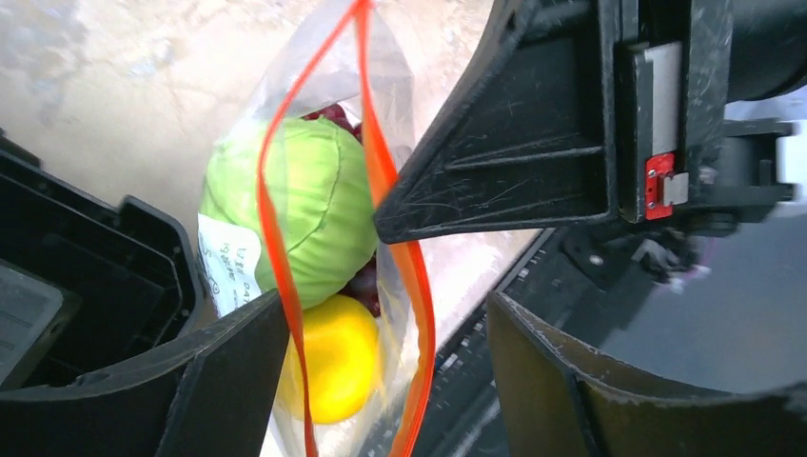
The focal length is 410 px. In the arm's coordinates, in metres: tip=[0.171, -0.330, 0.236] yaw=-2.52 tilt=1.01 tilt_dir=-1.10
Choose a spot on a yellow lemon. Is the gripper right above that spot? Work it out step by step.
Yellow lemon: at (340, 328)
Spot straight below the gripper: (356, 296)
Error right in the image: about -0.009 m
Error up in the image: about -0.018 m
Image right, in the arm's axes = (cos(yaw), sin(yaw)) = (cos(-2.52), sin(-2.52)) = (-0.813, -0.582)
Image up, in the arm's axes = (-sin(yaw), cos(yaw)) = (0.582, -0.813)
Move = error right * image right + error up * image up = -0.009 * (-0.813, -0.582) + (-0.018) * (0.582, -0.813) = (-0.003, 0.020) m
Goal = tip + move = (0.171, -0.330) + (-0.003, 0.020) = (0.168, -0.310) m
Distance to move = sqrt((-0.003)^2 + 0.020^2) = 0.02022 m
Lined up (within 0.02 m)? 0.02022 >= 0.02, so no
